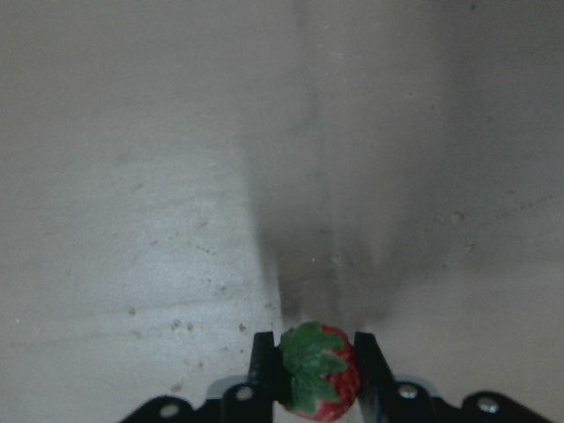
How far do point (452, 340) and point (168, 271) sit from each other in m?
0.121

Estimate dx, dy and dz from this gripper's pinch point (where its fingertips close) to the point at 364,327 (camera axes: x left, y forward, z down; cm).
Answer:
(-2.1, 0.9, -1.0)

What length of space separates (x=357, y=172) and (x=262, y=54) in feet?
0.186

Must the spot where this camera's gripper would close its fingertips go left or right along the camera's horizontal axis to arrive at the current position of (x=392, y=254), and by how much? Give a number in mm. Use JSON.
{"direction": "right", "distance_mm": 31}

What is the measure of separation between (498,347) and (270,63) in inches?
5.79

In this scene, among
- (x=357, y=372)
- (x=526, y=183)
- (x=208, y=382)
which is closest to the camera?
(x=357, y=372)

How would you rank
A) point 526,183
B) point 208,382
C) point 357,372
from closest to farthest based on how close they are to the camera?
1. point 357,372
2. point 526,183
3. point 208,382

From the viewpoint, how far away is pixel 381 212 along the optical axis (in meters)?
0.160

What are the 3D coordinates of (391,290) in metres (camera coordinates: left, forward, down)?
(-0.044, 0.166, 0.031)

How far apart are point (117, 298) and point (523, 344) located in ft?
0.557

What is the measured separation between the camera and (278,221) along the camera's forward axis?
0.532 feet

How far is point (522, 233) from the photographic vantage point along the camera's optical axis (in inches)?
6.31

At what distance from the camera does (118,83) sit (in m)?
0.154

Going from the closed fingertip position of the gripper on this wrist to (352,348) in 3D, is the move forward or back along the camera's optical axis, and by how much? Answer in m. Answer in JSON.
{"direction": "back", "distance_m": 0.020}

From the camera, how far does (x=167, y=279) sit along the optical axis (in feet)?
0.553

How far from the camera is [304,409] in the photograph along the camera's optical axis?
0.129m

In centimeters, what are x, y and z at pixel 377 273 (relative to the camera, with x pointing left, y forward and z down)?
(-3.8, 16.5, 2.5)

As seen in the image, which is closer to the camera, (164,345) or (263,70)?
(263,70)

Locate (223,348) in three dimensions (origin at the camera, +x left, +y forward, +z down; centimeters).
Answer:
(2.5, 17.3, 5.8)

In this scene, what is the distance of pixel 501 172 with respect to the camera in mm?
156

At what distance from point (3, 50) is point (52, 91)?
0.023m

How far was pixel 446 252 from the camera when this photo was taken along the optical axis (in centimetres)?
16.3

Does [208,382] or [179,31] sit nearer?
[179,31]

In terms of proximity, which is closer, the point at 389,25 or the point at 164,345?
the point at 389,25

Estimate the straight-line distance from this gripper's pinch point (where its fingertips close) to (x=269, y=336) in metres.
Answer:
0.022

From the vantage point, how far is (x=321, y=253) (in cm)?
16.4

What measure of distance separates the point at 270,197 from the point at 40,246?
97 mm
